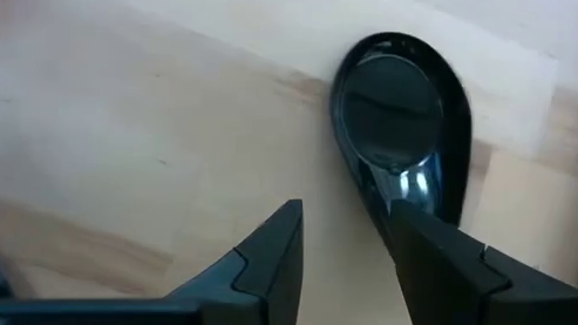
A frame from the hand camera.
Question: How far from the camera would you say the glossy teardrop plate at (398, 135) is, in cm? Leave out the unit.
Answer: 13.4

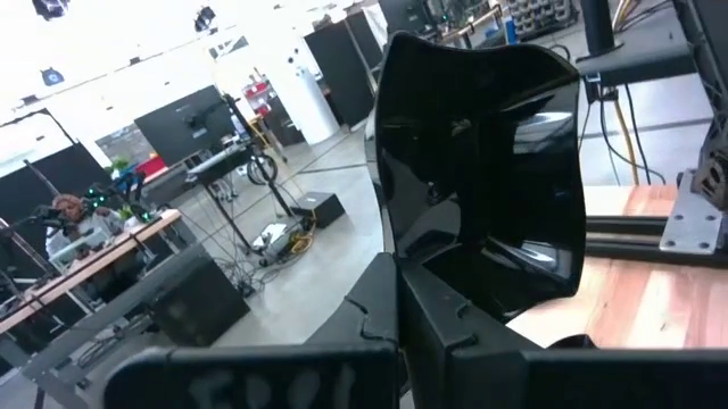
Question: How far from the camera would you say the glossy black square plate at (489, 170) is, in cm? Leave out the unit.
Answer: 14.6

